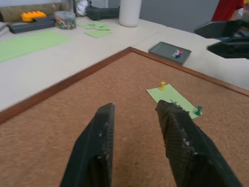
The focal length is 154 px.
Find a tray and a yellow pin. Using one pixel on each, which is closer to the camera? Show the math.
Tray: at (168, 52), depth ≈ 40.8 cm
Yellow pin: at (162, 85), depth ≈ 24.8 cm
Compare the depths: 24.8 < 40.8
Answer: yellow pin
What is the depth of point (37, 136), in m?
0.162
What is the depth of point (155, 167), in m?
0.149
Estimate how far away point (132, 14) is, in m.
0.544
